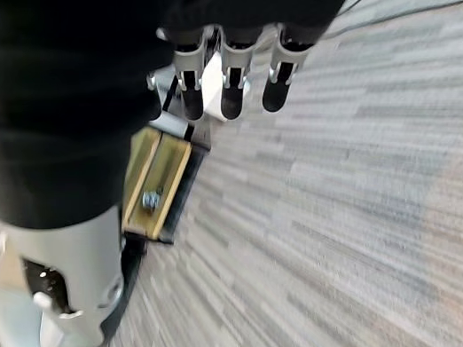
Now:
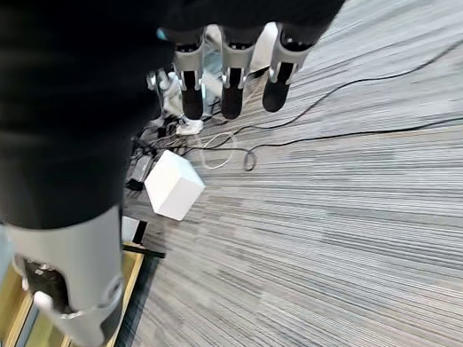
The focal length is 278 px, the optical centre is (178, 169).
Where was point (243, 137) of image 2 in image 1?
hidden
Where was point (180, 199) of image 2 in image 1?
hidden
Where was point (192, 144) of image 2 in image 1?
hidden
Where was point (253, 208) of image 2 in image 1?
[295, 98]
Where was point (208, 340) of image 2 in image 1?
[243, 205]
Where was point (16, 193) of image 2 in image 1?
on the gripper
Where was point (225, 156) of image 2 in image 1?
hidden
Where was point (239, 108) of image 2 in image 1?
on the gripper
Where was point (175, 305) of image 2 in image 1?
[216, 185]
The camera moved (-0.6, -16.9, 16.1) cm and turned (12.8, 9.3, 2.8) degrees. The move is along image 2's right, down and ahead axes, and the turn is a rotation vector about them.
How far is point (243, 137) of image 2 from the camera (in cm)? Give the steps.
Match in image 1: hidden, so can't triangulate
Depth by eye ~ 112.0 cm
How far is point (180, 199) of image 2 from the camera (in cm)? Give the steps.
Match in image 1: hidden, so can't triangulate
Depth by eye ~ 120.2 cm
